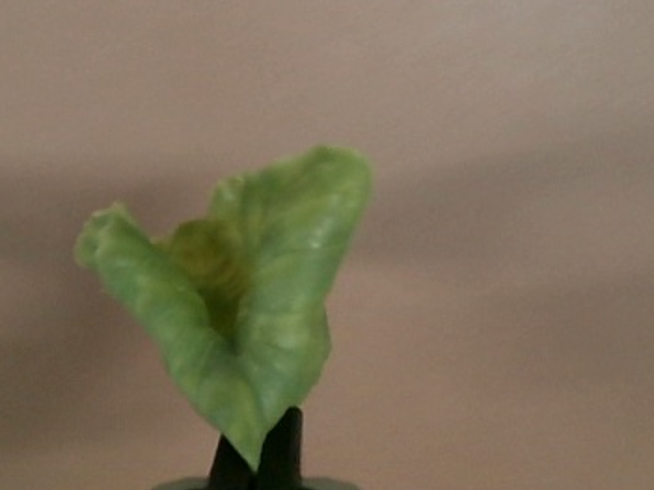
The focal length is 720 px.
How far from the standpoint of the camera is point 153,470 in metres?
0.322

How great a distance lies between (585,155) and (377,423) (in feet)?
0.482

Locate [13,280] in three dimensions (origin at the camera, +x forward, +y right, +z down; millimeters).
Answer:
(301, -131, 15)

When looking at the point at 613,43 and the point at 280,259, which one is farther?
the point at 613,43

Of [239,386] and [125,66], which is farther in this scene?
[125,66]

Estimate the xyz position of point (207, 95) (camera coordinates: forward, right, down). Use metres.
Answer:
(0.289, -0.049, -0.061)

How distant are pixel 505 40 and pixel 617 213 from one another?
0.091 meters

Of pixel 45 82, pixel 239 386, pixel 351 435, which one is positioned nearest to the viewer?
pixel 239 386

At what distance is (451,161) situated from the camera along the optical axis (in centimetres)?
30.4

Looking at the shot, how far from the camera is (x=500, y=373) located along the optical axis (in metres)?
0.325

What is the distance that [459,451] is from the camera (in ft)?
1.082

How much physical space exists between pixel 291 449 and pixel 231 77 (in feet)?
0.602

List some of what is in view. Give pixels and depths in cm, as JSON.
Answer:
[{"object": "lettuce leaf", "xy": [243, 295], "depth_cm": 15.0}]

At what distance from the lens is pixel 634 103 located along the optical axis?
12.11 inches

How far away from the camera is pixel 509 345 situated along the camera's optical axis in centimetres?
32.4

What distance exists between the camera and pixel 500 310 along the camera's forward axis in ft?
1.049

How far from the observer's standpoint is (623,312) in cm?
32.8
